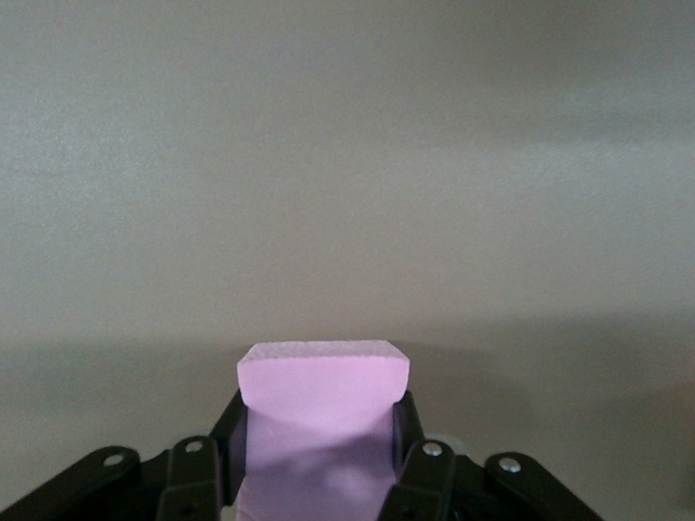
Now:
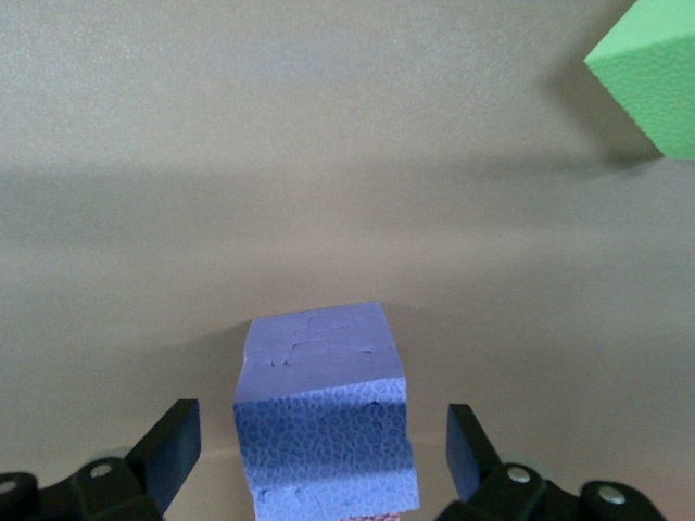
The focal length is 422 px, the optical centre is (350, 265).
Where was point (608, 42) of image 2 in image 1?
out of view
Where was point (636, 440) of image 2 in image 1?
[663, 221]
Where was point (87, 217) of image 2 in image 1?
out of view
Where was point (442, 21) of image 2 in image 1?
out of view
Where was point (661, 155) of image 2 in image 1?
out of view
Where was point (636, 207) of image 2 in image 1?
out of view
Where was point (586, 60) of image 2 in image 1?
out of view
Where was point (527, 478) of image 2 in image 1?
on the gripper
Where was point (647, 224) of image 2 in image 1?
out of view
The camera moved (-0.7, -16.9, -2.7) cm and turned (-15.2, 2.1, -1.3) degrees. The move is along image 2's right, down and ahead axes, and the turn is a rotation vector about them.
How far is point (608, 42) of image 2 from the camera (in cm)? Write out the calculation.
Same point in image 1: out of view, so can't triangulate
Depth by eye ≈ 15.9 cm
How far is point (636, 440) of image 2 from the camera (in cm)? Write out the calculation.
Same point in image 1: (663, 221)
Lens distortion: small
With the camera's turn undone = (663, 221) rotated by (15.2, -2.1, 1.3) degrees = (660, 112)
Parallax in y = 112 − 440 = -328 px
Pixels from centre = 112 − 265 = -153 px
Depth = (focal length × move down − pixels from centre × move ahead) / parallax = (422 × (-16.9) − (-153) × (-2.7)) / (-328) = (-7131.8 − 413.1) / (-328) = -7544.9 / (-328) = 23.0 cm
